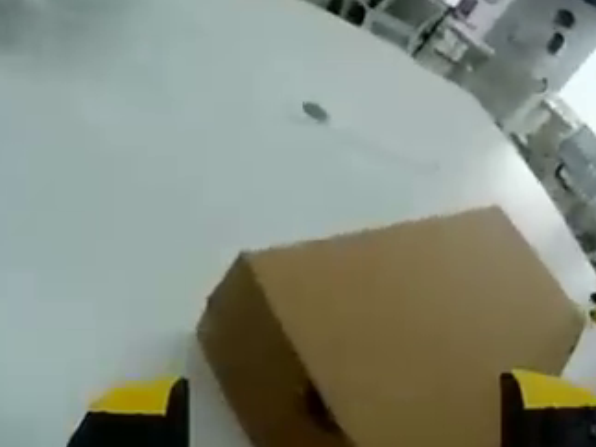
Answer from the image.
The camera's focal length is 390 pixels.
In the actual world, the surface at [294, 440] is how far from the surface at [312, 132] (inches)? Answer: 14.6 in.
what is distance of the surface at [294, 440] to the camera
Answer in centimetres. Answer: 16.3 cm.
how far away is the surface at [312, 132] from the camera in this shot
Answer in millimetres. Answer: 465 mm.
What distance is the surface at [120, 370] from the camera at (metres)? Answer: 0.195 m.
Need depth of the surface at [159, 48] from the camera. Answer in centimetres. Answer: 42.9 cm.
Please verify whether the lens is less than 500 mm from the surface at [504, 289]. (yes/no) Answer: Yes.
